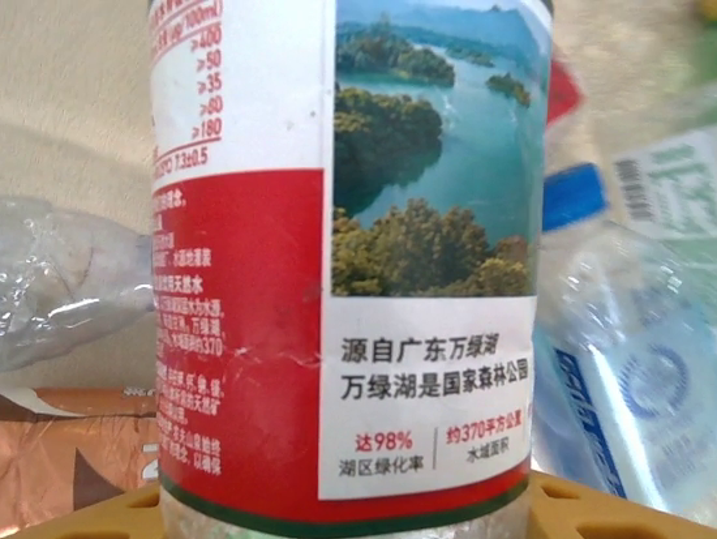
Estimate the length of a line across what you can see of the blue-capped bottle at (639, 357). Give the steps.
True span ≈ 6.1 cm
Opposite edges: (561, 383), (711, 335)
Apparent span = √((711 - 561)² + (383 - 335)²) = 157 px
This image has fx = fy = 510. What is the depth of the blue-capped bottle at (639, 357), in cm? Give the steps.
Depth = focal length · true span / apparent span = 510 · 6.1 / 157 = 19.8 cm
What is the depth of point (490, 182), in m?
0.06
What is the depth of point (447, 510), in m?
0.06
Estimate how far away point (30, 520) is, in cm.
15.4
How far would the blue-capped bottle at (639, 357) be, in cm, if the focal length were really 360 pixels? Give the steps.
Depth = focal length · true span / apparent span = 360 · 6.1 / 157 = 14.0 cm
